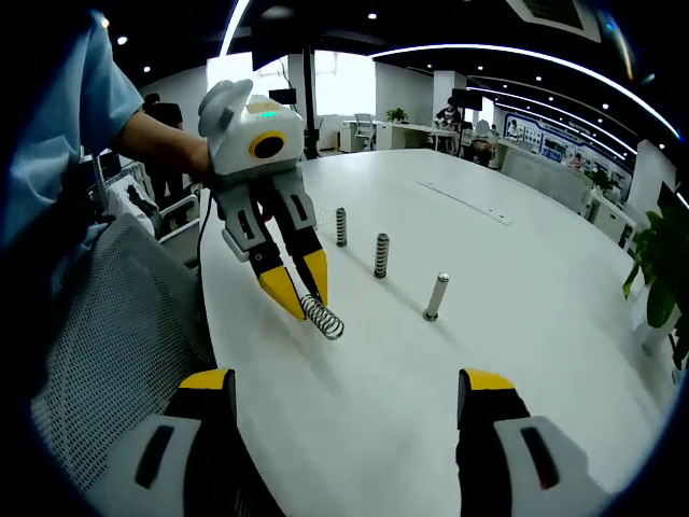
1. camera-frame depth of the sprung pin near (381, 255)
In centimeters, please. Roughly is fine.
27 centimeters
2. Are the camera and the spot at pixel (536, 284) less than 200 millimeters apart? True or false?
False
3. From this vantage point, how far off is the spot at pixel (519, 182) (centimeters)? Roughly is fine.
77 centimeters
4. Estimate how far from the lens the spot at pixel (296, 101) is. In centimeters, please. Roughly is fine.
333 centimeters
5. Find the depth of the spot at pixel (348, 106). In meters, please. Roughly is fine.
3.94 meters
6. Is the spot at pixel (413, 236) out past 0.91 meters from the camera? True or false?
False
